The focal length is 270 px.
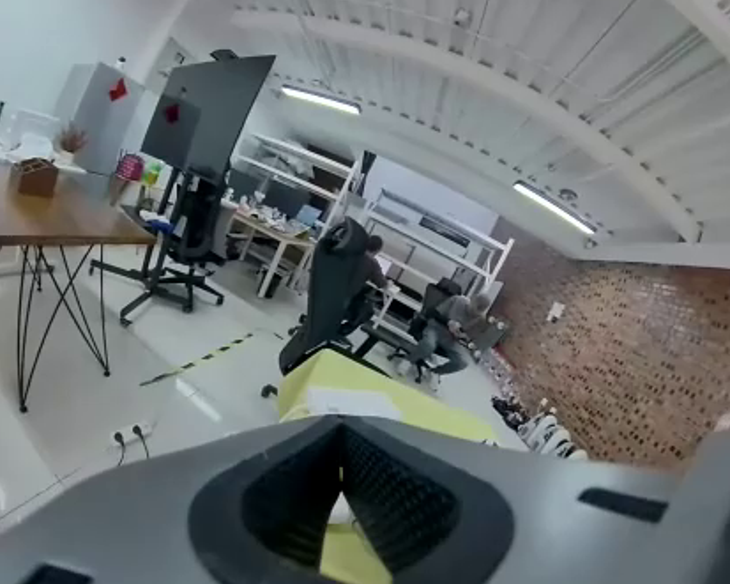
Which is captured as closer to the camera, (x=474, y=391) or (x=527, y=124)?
(x=527, y=124)

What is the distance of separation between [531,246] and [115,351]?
22.411 ft

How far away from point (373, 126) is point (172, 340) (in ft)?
12.75

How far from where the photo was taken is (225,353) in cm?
160.8

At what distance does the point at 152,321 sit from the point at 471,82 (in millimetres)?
3044

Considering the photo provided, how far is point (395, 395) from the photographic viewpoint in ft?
2.38

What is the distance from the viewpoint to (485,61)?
1735 mm

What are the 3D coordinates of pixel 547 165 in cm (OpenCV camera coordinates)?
(220.1, -148.6, 272.9)

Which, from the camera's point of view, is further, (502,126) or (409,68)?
(502,126)

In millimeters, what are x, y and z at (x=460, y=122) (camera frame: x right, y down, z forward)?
(1204, -2053, 2892)

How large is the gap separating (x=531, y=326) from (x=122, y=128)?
5.82m

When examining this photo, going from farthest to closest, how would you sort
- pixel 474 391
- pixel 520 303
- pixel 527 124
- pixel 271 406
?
pixel 520 303 → pixel 474 391 → pixel 527 124 → pixel 271 406

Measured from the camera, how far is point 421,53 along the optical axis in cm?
182.2

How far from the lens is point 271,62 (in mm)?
979

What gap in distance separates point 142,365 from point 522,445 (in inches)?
133.93

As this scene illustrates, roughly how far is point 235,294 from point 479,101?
318.3 centimetres

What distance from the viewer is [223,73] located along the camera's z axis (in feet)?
3.59

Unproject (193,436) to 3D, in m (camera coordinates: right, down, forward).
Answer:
(-0.741, 0.645, 0.955)

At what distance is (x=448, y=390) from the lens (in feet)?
9.81

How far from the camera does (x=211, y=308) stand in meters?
2.00

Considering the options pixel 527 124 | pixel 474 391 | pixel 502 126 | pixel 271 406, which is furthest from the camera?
pixel 474 391

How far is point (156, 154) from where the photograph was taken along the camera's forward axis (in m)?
1.36

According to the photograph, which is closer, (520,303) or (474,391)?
(474,391)
